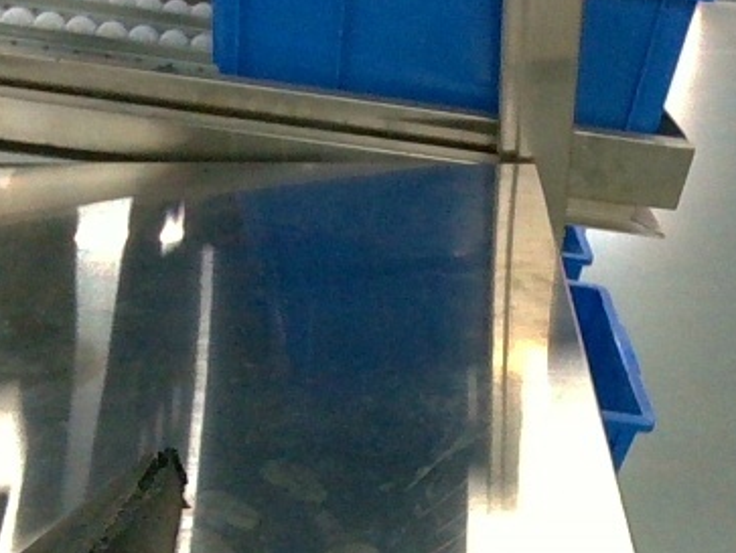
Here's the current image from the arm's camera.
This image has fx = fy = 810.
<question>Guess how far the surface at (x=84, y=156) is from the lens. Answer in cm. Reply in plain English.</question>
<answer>Approximately 80.2 cm.</answer>
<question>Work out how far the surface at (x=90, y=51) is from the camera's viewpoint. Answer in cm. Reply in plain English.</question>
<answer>Estimated at 96.1 cm.</answer>
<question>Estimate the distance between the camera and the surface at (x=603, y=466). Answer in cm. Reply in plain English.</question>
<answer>39.1 cm, roughly.</answer>
